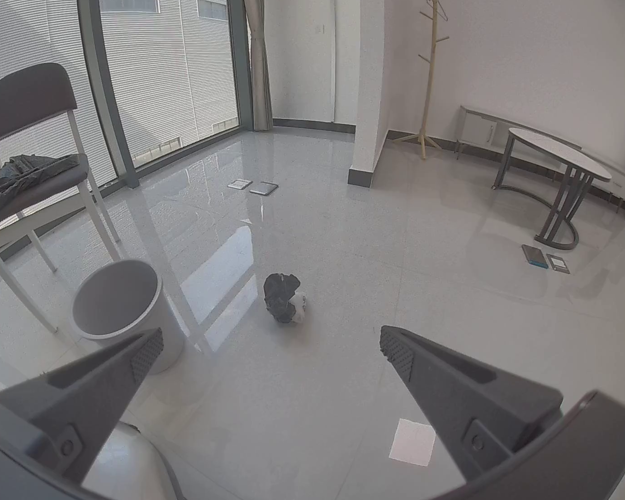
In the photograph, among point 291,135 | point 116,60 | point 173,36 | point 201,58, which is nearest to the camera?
point 116,60

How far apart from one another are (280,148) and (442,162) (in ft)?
4.473

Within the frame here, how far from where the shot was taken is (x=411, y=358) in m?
0.079

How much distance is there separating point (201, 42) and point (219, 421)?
250.4 cm

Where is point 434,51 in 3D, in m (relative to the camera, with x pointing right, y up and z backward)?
(1.037, 1.469, -1.354)

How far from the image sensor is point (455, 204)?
1.248m

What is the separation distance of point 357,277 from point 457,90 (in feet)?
6.833

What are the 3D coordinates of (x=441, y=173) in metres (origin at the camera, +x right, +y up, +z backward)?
(0.957, 0.519, -1.572)

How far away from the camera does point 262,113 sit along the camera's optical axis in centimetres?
212.5

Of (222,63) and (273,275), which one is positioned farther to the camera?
(222,63)

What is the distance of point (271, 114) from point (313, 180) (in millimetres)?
1383

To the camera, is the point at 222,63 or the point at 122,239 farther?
the point at 222,63

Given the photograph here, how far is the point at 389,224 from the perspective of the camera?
3.494ft

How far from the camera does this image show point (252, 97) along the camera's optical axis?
6.671 ft

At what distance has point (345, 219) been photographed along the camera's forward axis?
106.7cm

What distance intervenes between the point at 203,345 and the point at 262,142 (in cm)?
185.0

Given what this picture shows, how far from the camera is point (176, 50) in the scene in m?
1.215

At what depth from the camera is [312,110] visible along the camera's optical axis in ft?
7.428

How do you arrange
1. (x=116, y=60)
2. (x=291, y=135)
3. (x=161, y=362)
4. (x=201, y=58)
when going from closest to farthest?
1. (x=161, y=362)
2. (x=116, y=60)
3. (x=201, y=58)
4. (x=291, y=135)

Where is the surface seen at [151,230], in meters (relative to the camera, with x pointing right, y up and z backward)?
(-0.738, 0.071, -0.914)

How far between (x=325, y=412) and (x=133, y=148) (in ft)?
6.027

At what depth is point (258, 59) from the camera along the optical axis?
1779 mm

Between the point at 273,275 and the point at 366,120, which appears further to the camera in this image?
the point at 366,120
